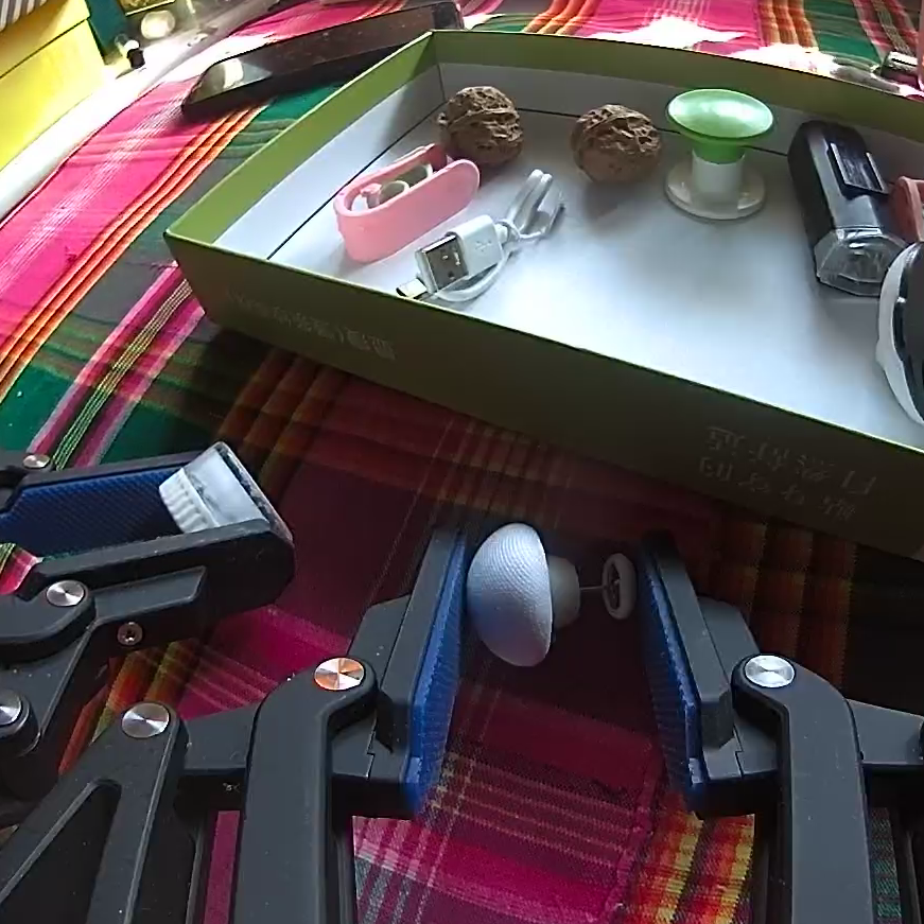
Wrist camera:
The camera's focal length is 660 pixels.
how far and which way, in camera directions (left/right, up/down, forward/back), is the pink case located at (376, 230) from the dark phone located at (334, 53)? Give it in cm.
Right: 6.1cm, down: 12.9cm, back: 11.4cm.

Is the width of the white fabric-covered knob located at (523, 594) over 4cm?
No.

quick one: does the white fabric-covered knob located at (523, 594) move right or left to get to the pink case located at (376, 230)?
Left.

